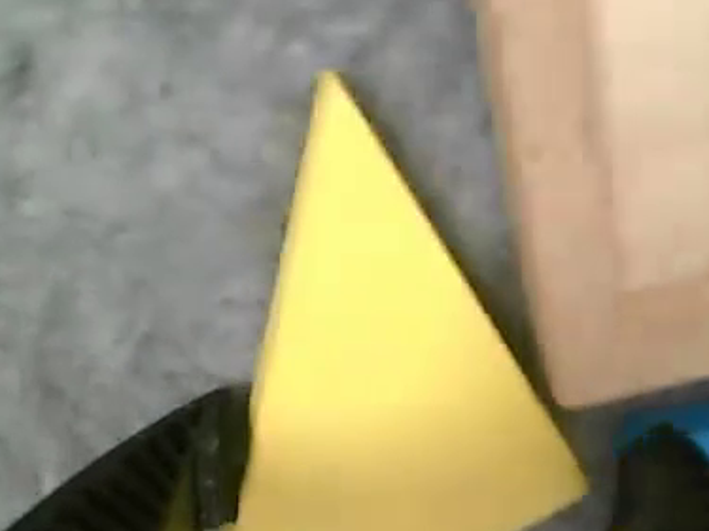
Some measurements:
Depth of the yellow triangle @ (382, 397) from the viewer? Use centimetres. Roughly is fine.
11 cm
Depth of the spot at pixel (594, 8) from the viewer? Use centimetres. Roughly is fine.
10 cm
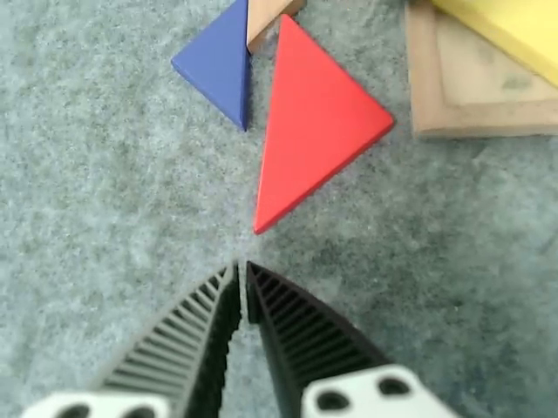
Depth of the red triangle @ (314, 121) from the viewer? Use centimetres. Roughly is fine.
15 cm
Depth of the spot at pixel (350, 236) from the viewer? Use centimetres. Roughly is fine.
15 cm
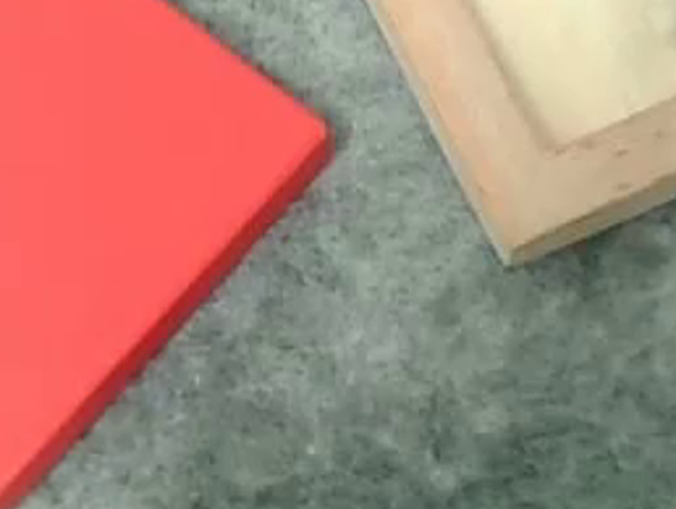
Depth of the red triangle @ (100, 187) from the viewer? Use centimetres. Roughly is fine.
16 cm
Depth of the spot at pixel (391, 226) from the viewer? Use centimetres. Roughly is fine.
16 cm
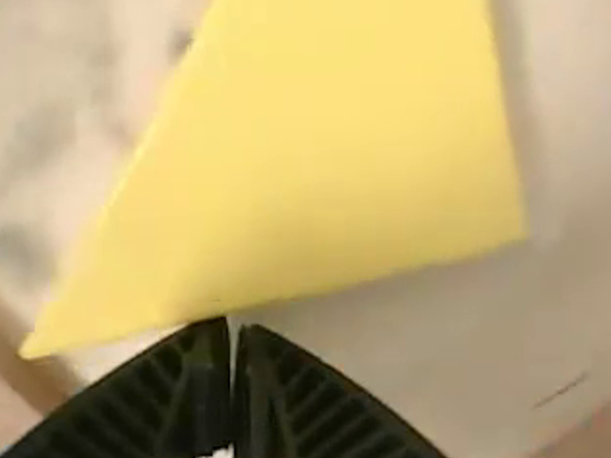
Depth of the big yellow triangle @ (343, 111) from the viewer? Use centimetres. Roughly is fine.
11 cm
Depth of the spot at pixel (401, 70) from the viewer? Use centimetres. Roughly is fine.
11 cm
